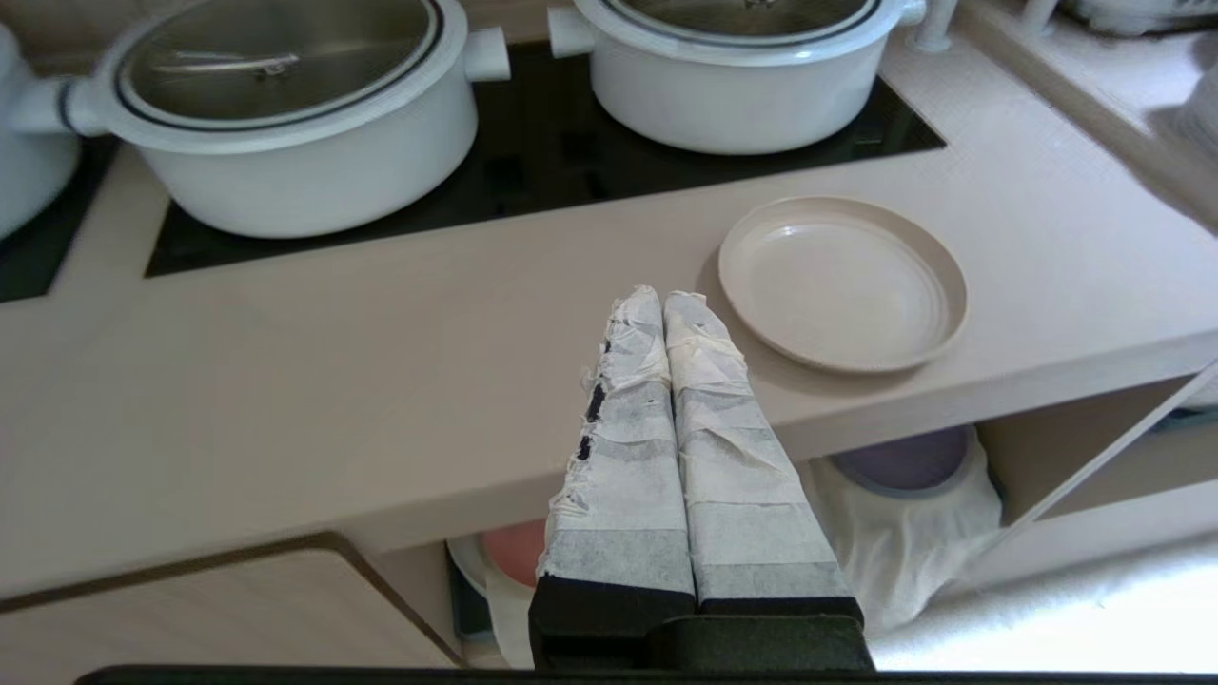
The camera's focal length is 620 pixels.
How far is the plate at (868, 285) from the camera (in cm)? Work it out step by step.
Real size ≈ 20.4 cm
Edges: (722, 285), (965, 285)
Size in the image = 965 - 722 = 243 px
Distance from the camera = focal length * real size / size in the image = 620 * 20.4 / 243 = 52.0 cm
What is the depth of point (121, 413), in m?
0.468
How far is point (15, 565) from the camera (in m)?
0.402
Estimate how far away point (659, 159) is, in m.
0.646
